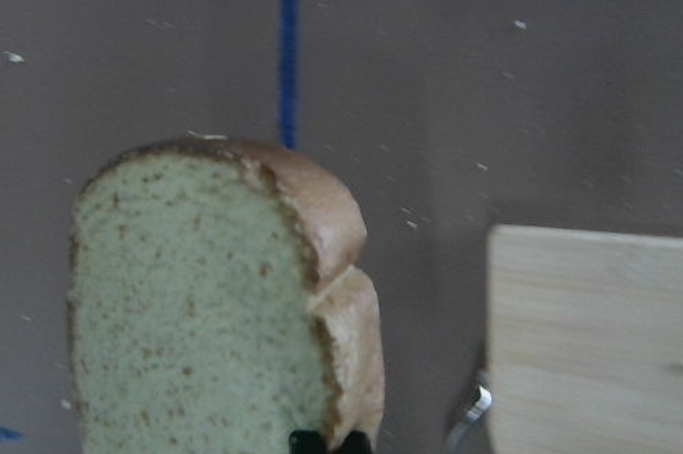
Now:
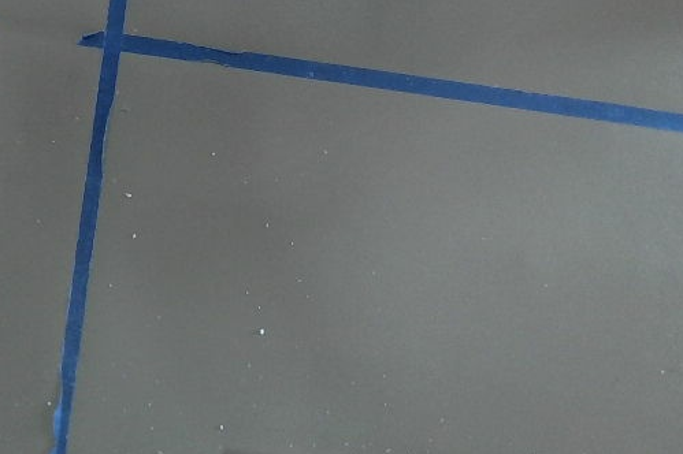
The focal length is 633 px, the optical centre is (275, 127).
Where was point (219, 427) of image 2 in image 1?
[466, 164]
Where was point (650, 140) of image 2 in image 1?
out of view
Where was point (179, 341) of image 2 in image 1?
[401, 58]
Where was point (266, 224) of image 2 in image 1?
out of view
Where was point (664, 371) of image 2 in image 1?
out of view
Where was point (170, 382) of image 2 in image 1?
[395, 112]
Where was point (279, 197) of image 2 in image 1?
out of view
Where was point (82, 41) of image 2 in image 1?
out of view
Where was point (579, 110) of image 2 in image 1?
out of view
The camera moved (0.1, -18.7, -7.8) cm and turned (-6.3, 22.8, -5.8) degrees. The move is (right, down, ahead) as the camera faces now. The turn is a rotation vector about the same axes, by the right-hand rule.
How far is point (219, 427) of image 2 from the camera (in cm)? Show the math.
In image 1: (466, 164)
Lens distortion: small
Corrected for the turn = (466, 164) rotated by (6.3, -22.8, 5.8) degrees = (207, 99)
Shift in y = 99 - 427 = -328 px
Pixels from centre = 99 - 127 = -28 px
Depth = (focal length * move down - pixels from centre * move ahead) / shift = (633 * (-18.7) - (-28) * (-7.8)) / (-328) = (-11837.1 - 218.4) / (-328) = -12055.5 / (-328) = 36.8 cm
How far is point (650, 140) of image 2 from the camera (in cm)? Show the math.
In image 1: out of view, so can't triangulate
Depth ≈ 34.7 cm
